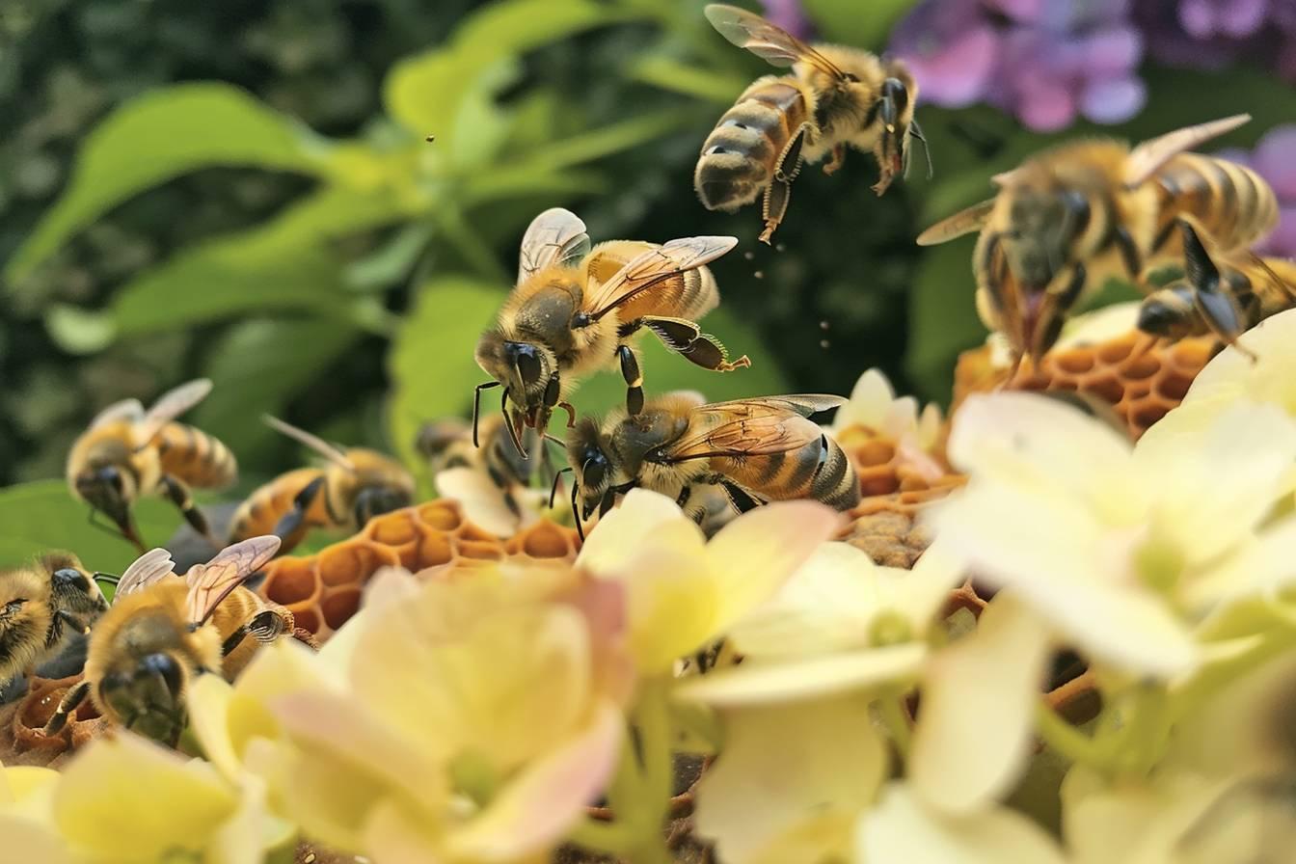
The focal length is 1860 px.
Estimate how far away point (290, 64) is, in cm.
24.5
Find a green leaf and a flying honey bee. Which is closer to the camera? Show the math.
Green leaf: pixel (166, 155), depth ≈ 18.3 cm
Flying honey bee: pixel (1102, 226), depth ≈ 7.3 cm
Compare the depths: 7.3 < 18.3
Closer: flying honey bee
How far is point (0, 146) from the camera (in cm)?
25.1
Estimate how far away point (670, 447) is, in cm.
8.2
